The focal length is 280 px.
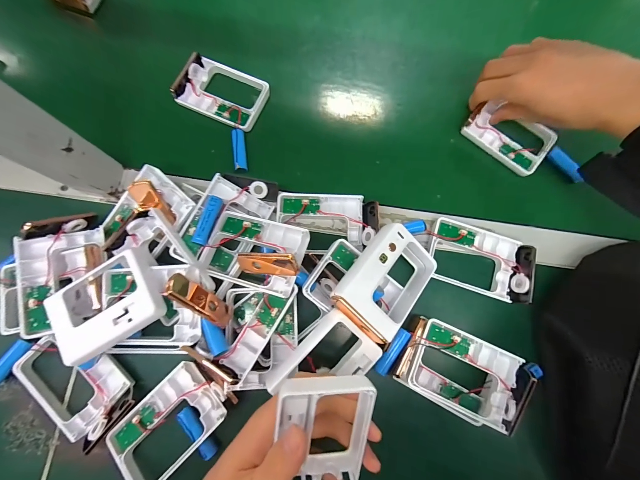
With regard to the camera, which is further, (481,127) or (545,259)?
(481,127)

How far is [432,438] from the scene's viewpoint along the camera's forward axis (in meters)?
0.293

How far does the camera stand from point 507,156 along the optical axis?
33.5 centimetres

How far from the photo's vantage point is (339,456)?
0.219 metres

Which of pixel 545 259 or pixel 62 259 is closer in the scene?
pixel 62 259

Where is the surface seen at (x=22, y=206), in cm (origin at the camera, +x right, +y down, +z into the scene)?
(-47.8, -5.4, 45.3)

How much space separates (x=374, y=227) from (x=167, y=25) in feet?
2.200

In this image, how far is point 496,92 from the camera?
299 millimetres

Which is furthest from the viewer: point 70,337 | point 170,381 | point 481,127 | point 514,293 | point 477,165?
point 477,165

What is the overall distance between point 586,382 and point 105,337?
16.49 inches

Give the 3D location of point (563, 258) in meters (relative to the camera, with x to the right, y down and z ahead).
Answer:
(0.268, 0.020, 0.310)

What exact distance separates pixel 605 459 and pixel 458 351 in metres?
0.137

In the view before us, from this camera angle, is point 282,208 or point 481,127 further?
point 481,127

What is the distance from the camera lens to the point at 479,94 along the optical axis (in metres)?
0.314

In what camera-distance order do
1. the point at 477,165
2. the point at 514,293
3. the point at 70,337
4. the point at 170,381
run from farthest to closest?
the point at 477,165
the point at 514,293
the point at 170,381
the point at 70,337

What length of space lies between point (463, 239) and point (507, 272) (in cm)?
6.1

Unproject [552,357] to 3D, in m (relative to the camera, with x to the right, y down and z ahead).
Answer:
(0.233, 0.117, 0.282)

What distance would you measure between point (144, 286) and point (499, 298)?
1.116 feet

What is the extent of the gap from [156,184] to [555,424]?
1.518 feet

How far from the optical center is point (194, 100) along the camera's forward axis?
13.60 inches

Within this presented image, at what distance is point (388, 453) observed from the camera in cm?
29.7

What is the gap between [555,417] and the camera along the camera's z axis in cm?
28.1

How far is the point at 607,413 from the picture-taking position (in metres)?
0.240
